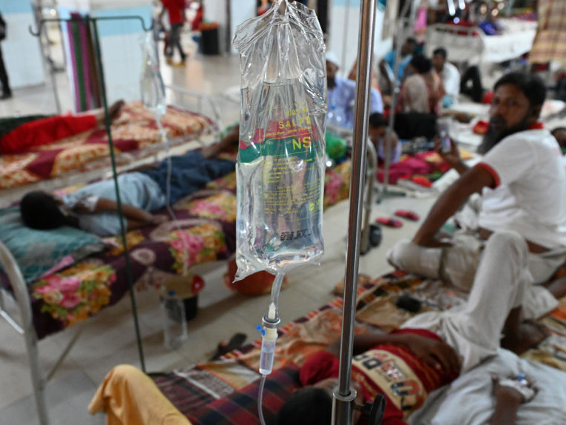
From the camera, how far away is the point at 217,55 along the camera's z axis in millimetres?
10157

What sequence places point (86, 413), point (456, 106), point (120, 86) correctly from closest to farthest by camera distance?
point (86, 413) < point (120, 86) < point (456, 106)

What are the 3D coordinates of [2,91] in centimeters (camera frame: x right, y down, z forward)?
(-363, -157, 688)

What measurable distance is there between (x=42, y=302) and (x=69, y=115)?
266cm

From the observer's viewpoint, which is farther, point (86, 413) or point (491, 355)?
point (86, 413)

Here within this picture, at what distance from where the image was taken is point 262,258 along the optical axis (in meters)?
0.89

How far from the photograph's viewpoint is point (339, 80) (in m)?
4.63

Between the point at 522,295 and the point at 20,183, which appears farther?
the point at 20,183

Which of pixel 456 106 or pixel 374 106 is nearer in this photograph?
pixel 374 106

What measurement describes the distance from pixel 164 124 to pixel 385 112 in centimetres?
221

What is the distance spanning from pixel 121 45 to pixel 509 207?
447 centimetres

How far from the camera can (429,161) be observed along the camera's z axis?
16.2 feet

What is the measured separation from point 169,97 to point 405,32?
136 inches

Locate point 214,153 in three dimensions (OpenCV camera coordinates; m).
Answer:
(-0.48, -0.41, 3.73)

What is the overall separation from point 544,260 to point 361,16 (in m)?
2.24

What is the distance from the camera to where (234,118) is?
6.02 metres

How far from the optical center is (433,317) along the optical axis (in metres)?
2.26

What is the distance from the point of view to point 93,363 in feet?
8.45

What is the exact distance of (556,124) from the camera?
6455 millimetres

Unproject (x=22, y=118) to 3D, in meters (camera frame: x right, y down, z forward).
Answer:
(-2.11, -0.76, 4.30)

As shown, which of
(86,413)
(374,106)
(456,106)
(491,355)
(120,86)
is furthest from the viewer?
(456,106)

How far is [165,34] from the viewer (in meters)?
9.40

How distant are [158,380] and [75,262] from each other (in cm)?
73
